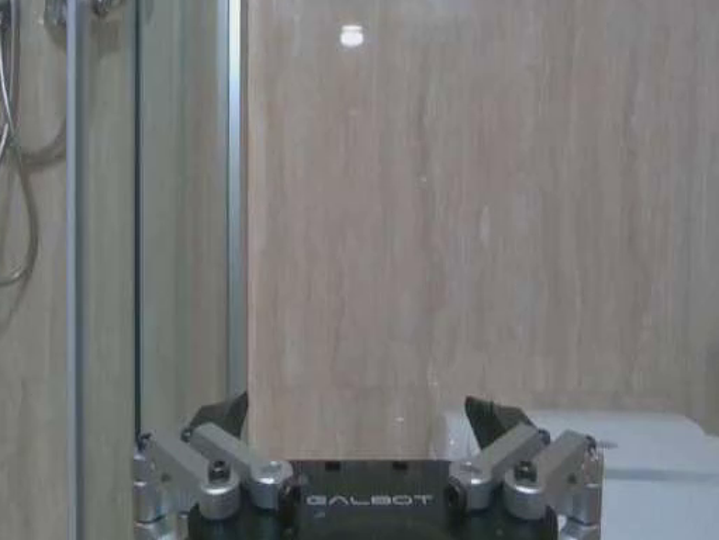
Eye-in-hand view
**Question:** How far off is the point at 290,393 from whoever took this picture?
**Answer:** 35.1 inches

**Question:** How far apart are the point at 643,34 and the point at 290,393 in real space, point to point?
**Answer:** 33.7 inches

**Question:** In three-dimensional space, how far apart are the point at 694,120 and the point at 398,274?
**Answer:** 23.4 inches

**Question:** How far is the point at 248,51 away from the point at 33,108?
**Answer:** 18.2 inches

